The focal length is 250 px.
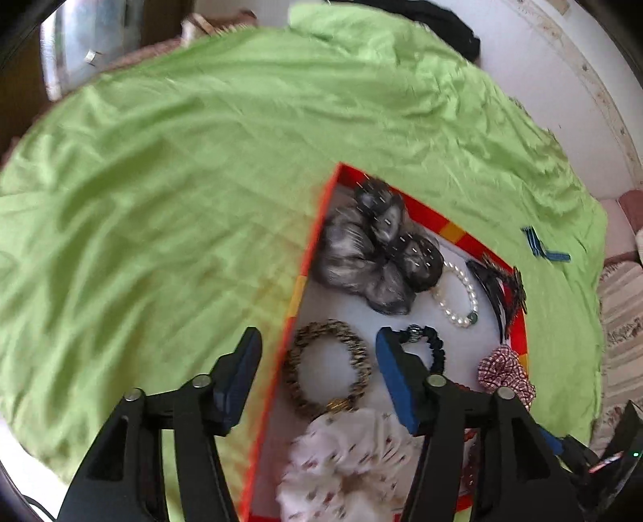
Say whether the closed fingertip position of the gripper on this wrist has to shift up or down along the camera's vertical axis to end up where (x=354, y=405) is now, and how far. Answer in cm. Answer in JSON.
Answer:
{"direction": "down", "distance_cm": 5.0}

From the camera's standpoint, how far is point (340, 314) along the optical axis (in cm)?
16.5

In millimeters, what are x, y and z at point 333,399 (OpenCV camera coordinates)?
(9, 80, 136)

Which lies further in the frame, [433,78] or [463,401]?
[433,78]

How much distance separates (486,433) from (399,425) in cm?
8.0

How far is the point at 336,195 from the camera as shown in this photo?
21.4cm

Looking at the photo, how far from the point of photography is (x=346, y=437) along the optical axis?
0.330ft

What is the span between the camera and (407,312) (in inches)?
6.65

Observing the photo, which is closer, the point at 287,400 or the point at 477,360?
the point at 287,400

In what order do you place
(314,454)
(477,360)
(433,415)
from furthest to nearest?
(477,360) > (314,454) > (433,415)

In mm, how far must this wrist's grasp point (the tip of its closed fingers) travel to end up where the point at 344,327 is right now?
31

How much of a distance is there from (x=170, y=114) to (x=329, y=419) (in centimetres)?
27.9

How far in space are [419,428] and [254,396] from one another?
99 mm

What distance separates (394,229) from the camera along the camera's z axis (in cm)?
15.3

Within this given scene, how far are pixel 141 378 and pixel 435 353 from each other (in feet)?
0.66

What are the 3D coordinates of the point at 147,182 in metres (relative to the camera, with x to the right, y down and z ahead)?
(-0.132, -0.066, 0.147)

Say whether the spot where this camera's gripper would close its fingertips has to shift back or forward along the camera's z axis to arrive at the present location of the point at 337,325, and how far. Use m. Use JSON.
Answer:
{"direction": "forward", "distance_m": 0.026}

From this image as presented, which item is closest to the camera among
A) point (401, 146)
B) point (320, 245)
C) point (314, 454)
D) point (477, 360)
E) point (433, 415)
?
point (433, 415)

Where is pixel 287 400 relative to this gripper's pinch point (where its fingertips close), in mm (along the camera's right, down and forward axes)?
(-19, 44, 0)

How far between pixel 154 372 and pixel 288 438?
87 millimetres

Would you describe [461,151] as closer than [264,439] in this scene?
No

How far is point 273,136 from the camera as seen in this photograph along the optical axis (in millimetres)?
216

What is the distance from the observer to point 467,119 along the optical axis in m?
0.37

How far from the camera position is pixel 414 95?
13.87 inches

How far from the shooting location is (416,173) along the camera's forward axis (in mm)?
290

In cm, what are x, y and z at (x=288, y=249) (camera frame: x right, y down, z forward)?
(-2.3, -1.4, 17.7)

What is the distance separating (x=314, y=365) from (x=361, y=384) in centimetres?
3.3
